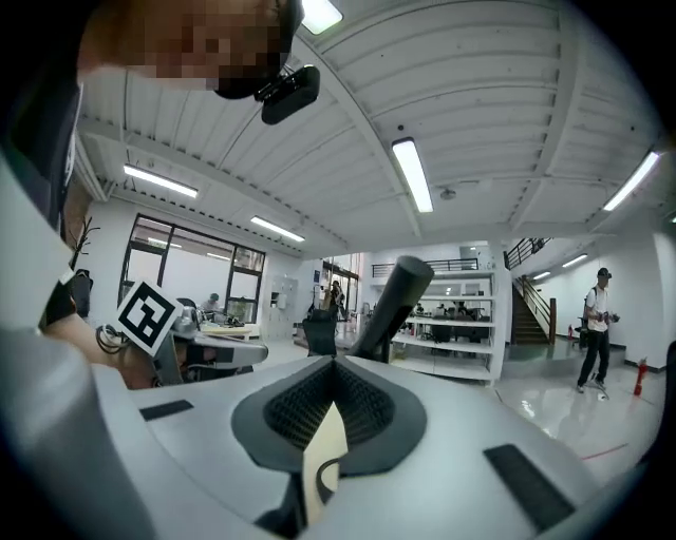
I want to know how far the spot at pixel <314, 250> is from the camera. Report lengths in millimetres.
It's 5086 mm away.
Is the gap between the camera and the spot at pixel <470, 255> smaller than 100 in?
No.
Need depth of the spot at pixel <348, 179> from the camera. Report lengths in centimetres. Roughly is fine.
About 206 cm.
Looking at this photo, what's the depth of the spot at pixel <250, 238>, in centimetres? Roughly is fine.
Estimated at 407 cm.
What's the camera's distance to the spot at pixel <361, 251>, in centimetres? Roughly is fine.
Looks like 417 cm.
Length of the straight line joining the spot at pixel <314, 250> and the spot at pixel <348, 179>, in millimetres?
About 3194 mm apart.
